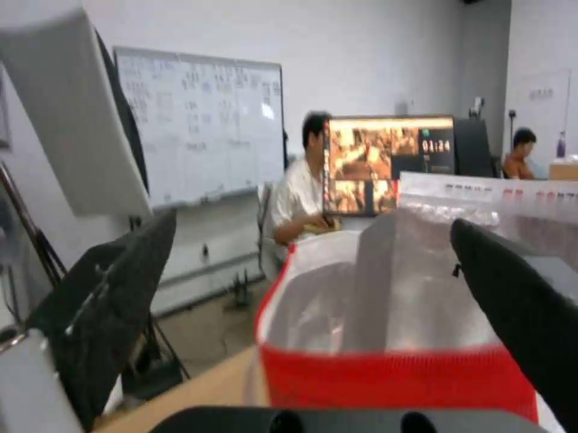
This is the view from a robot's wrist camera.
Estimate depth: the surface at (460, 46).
203.6 inches from the camera.
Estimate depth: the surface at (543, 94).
166.7 inches from the camera.
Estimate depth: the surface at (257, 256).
128.3 inches from the camera.
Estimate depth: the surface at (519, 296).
3.1 inches from the camera.
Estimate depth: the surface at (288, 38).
125.1 inches from the camera.
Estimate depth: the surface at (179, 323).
105.6 inches from the camera.
